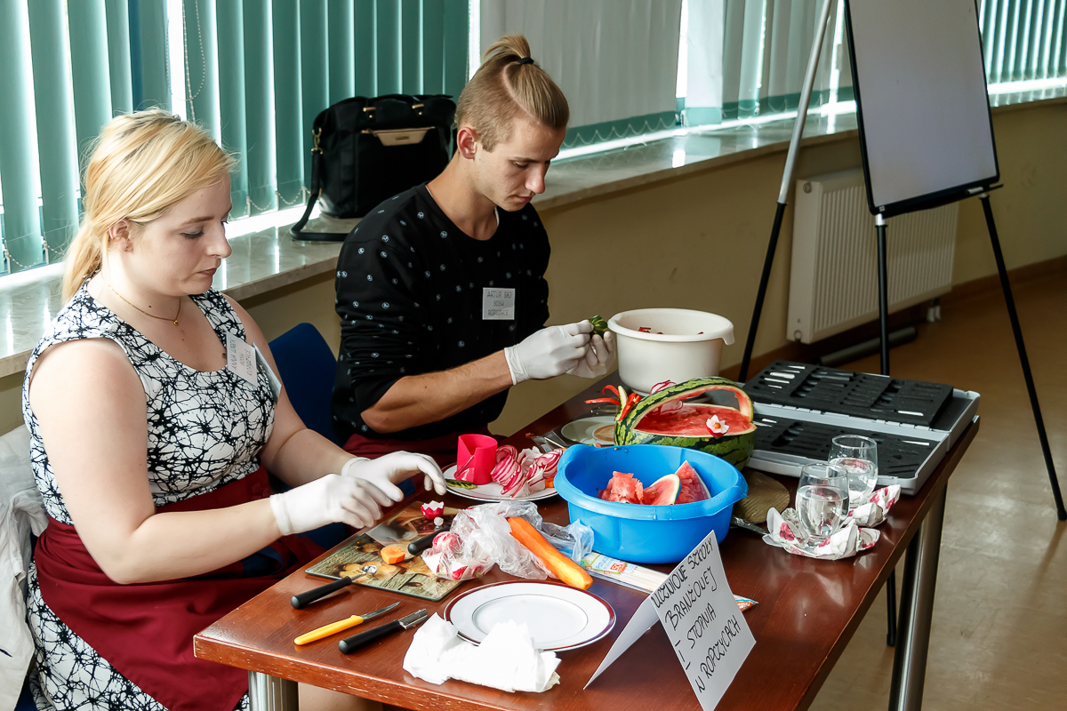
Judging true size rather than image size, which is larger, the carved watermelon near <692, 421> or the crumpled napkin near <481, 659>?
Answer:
The carved watermelon.
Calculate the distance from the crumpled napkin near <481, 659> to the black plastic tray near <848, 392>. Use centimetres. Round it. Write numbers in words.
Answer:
One hundred eleven centimetres.
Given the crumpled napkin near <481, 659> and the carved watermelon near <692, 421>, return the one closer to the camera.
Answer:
The crumpled napkin.
